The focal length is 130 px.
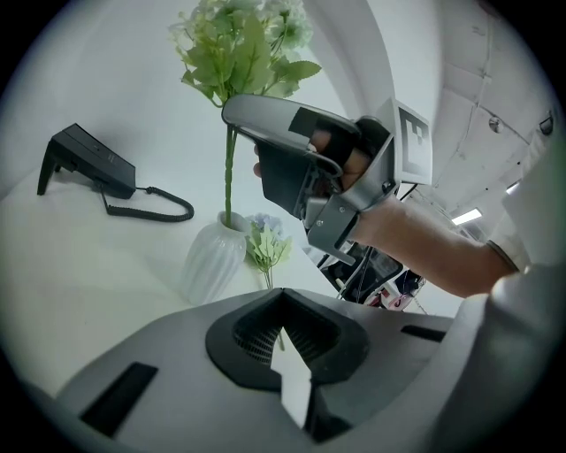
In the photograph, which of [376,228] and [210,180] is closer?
[376,228]

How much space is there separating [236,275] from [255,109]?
0.804 feet

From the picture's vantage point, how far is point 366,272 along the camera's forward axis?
108.4 cm

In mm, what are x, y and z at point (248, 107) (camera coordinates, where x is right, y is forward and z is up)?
(-30, 93, 103)

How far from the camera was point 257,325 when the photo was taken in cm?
5.5

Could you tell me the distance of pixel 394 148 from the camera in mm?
85

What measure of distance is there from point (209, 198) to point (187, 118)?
0.234 m

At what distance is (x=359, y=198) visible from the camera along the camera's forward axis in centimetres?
10.5

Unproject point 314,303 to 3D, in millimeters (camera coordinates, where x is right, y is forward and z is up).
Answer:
(17, 63, -41)

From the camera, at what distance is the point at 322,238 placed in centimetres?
12.9

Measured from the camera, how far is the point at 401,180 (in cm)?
9.6

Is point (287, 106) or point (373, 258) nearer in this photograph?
point (287, 106)

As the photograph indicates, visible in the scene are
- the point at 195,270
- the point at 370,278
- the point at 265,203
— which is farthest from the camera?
the point at 370,278

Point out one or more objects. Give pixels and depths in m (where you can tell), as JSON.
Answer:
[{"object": "small purple flower", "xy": [264, 241], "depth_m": 0.264}, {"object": "coiled cord", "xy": [157, 215]}, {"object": "white ribbed vase", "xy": [215, 261], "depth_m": 0.113}]

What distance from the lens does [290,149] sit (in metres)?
0.110

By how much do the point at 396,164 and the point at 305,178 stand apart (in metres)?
0.088

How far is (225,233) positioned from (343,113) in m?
0.660

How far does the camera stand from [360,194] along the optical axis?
10.3 cm
